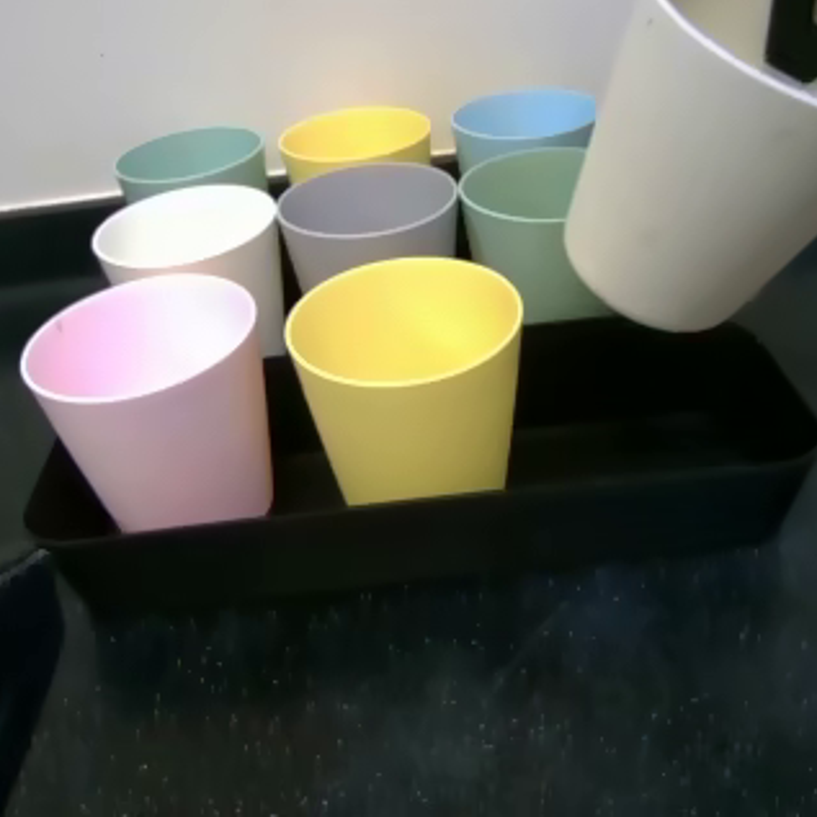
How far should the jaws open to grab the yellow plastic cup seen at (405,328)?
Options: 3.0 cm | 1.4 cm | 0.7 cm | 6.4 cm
6.4 cm
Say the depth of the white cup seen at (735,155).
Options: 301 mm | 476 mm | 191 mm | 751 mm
191 mm
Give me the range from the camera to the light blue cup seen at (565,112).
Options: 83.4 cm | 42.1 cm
42.1 cm
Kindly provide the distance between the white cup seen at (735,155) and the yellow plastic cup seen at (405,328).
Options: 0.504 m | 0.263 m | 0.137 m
0.137 m
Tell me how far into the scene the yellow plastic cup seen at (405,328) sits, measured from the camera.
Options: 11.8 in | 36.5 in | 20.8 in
11.8 in
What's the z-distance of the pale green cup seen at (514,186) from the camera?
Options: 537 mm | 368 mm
368 mm
